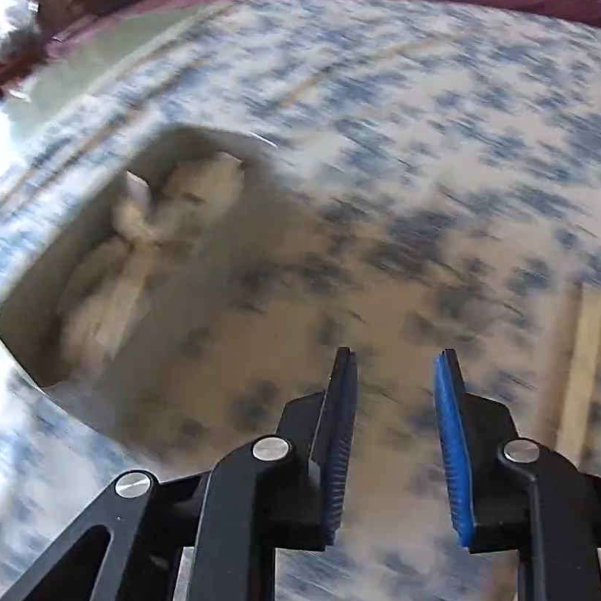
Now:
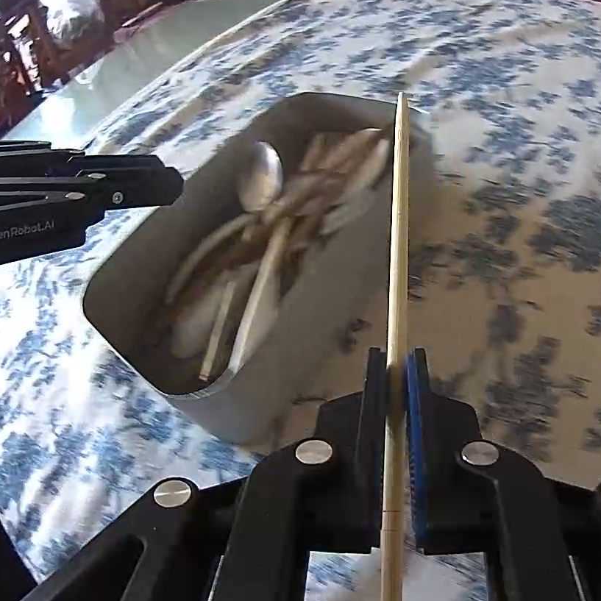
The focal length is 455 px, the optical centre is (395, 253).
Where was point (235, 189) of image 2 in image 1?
[109, 218]
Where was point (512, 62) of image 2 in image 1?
[387, 79]
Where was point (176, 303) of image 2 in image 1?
[64, 316]
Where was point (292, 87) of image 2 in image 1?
[185, 112]
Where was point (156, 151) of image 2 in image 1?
[63, 177]
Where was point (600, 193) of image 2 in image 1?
[443, 207]
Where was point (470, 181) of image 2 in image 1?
[320, 201]
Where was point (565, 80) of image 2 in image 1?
[435, 94]
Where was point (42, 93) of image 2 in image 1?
out of view
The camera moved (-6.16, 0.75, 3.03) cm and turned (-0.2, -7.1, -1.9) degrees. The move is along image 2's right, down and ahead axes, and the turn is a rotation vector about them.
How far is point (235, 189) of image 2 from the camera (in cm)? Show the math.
Match in image 1: (109, 218)
Lens distortion: too large to triangulate
Depth ≈ 28.4 cm
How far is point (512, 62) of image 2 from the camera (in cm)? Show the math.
Match in image 1: (387, 79)
Lens distortion: too large to triangulate
Depth ≈ 40.4 cm
